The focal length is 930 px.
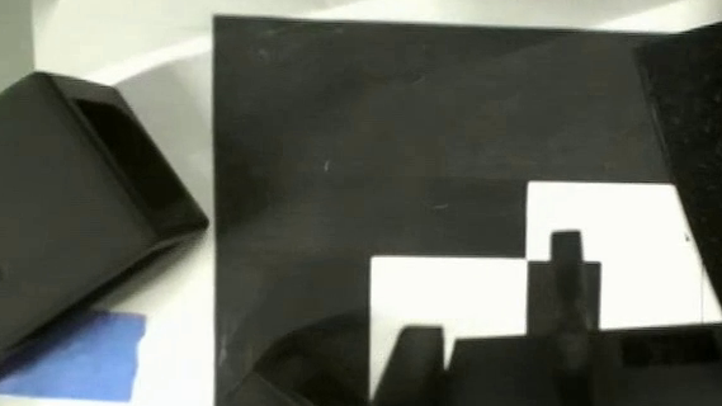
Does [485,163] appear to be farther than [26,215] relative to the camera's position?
Yes

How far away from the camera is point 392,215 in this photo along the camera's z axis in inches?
9.89

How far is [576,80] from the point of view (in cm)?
24.8

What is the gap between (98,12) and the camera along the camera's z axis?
0.833 ft

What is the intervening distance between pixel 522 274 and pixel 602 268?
0.073ft

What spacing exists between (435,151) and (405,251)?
1.11 inches

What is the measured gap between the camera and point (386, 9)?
251mm

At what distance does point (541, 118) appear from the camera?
0.248 metres

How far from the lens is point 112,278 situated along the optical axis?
0.695 ft

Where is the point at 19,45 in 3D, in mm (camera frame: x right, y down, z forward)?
(-87, -41, 259)

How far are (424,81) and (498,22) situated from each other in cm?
2.6

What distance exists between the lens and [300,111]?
0.826 ft

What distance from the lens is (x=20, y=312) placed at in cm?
21.2

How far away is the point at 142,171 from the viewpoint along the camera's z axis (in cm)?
23.1

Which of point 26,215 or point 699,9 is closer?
point 26,215

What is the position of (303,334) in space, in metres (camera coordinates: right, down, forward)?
(-0.015, 0.035, 0.253)

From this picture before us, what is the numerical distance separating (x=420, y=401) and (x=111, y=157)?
4.32 inches

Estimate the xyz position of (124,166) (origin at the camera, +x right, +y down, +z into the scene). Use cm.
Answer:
(-5.3, -0.8, 22.1)

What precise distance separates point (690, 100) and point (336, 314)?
0.112 metres

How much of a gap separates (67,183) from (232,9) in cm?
6.9

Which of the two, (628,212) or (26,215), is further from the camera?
(628,212)
